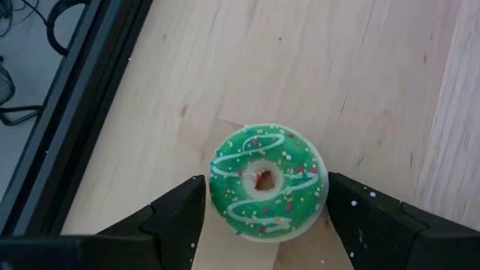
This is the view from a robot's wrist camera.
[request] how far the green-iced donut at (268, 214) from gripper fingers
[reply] 0.8 inches
